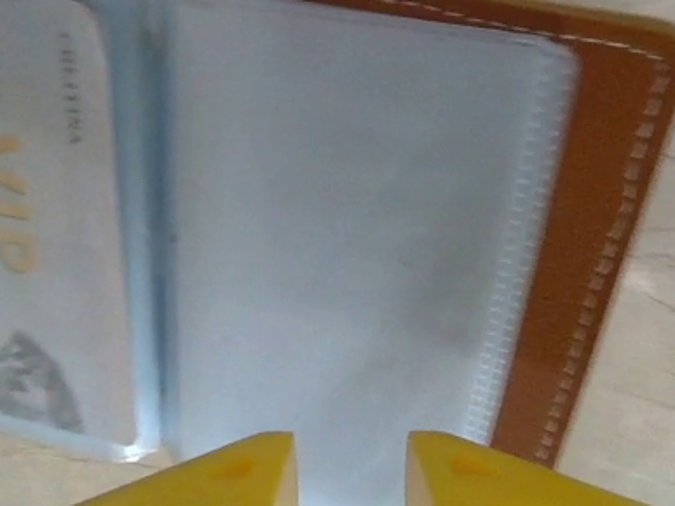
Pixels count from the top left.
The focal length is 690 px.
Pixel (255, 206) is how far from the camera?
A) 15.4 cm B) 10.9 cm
B
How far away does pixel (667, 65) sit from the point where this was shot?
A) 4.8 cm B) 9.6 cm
B
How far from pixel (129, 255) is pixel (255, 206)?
2.7 cm
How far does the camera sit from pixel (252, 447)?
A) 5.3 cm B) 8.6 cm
B
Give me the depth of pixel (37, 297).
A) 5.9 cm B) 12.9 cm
B
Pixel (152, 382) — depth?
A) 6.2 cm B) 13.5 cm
B
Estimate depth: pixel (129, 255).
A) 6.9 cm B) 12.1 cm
B
